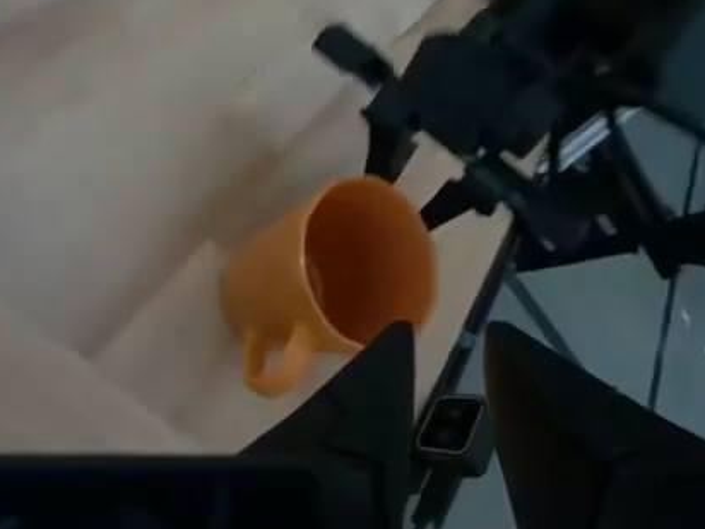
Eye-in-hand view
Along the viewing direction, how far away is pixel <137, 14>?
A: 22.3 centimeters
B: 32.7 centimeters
B: 32.7 centimeters
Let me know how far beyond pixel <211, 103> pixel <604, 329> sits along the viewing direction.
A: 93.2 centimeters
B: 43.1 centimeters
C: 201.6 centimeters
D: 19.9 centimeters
C: 201.6 centimeters
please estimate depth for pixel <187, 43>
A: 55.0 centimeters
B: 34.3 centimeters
B: 34.3 centimeters
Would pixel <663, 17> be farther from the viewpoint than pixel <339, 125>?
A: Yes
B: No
B: No
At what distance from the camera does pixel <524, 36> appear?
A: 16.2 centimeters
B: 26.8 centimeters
B: 26.8 centimeters
